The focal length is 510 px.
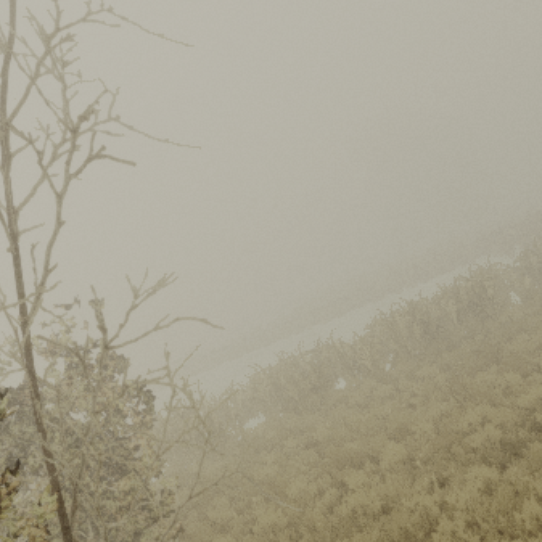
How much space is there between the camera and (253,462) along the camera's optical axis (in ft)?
42.1

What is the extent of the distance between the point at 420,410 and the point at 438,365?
12.8 ft

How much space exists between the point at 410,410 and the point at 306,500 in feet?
13.5

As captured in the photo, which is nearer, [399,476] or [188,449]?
[399,476]

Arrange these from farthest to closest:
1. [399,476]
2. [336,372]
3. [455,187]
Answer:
[455,187], [336,372], [399,476]

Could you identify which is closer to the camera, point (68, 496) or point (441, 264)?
point (68, 496)

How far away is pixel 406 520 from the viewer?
7153 mm

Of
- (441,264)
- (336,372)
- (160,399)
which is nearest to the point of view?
(336,372)

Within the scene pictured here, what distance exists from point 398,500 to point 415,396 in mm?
5615

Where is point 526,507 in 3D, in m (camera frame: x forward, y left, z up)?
(6.44, -2.96, -2.83)

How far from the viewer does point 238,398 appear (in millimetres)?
18897

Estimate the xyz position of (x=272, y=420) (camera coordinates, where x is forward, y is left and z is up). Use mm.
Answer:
(14820, 9, -4396)

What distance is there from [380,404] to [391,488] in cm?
462

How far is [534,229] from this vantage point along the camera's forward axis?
99.3 ft

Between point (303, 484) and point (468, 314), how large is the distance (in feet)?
34.7

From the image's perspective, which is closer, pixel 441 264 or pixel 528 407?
pixel 528 407

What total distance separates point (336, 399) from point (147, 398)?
725cm

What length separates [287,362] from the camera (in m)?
19.7

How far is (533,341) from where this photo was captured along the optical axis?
13486mm
